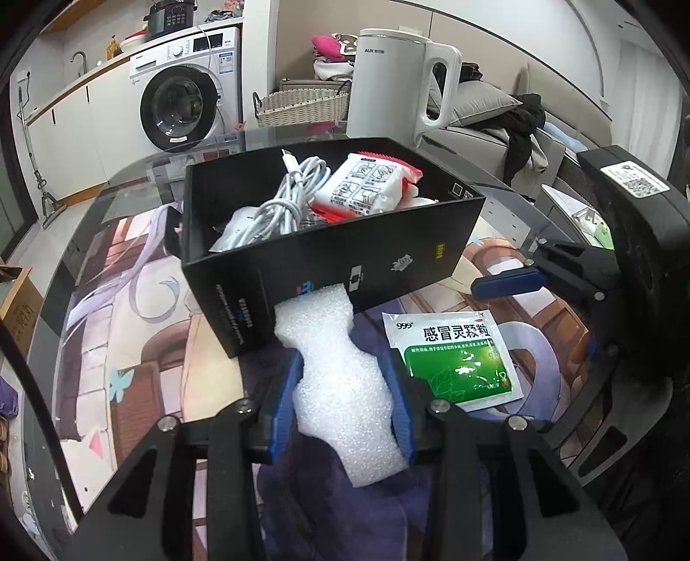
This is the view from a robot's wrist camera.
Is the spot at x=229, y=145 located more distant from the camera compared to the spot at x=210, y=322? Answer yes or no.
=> yes
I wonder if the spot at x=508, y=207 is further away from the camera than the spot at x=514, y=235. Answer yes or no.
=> yes
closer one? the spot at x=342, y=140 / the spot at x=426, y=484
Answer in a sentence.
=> The spot at x=426, y=484 is nearer the lens.
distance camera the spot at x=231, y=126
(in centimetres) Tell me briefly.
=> Roughly 109.4 centimetres from the viewpoint.
